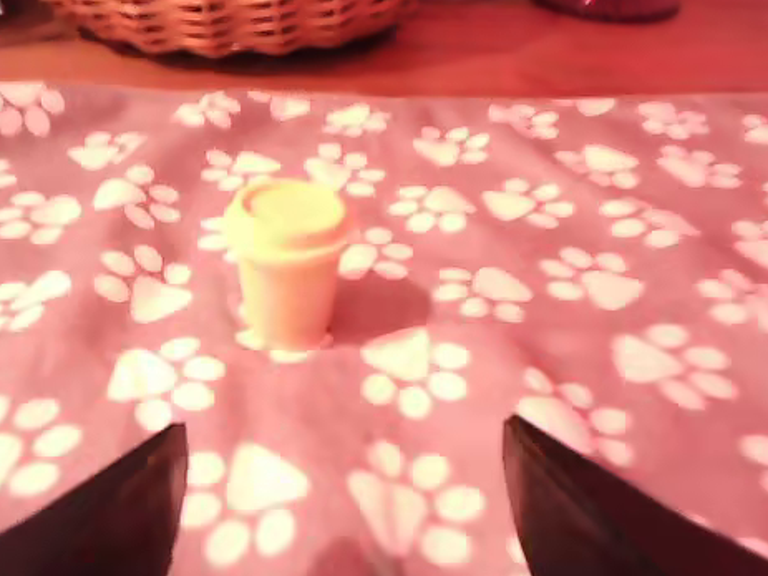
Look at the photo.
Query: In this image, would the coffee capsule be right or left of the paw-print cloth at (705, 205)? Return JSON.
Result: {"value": "left"}
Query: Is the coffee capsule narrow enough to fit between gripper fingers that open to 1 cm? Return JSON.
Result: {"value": false}
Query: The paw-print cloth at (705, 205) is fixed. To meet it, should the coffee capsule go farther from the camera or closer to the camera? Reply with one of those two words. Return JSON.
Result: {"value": "farther"}
